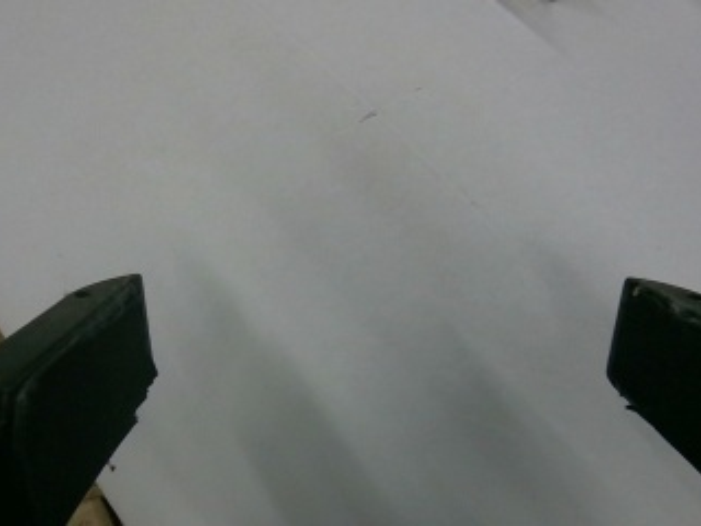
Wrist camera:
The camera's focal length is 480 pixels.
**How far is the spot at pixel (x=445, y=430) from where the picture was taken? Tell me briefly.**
Estimated at 12.7 centimeters.

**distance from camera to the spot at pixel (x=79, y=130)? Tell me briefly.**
About 15.2 centimeters from the camera.

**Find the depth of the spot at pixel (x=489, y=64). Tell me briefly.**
About 16.1 centimeters.

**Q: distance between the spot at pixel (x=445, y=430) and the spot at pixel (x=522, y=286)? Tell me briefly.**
Approximately 4.7 centimeters.

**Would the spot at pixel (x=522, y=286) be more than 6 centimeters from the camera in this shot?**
Yes

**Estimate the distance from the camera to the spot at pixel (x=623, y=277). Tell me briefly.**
14.0 centimeters.

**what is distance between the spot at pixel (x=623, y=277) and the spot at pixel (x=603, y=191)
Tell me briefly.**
About 2.7 centimeters.

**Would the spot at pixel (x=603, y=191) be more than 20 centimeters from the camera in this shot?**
No

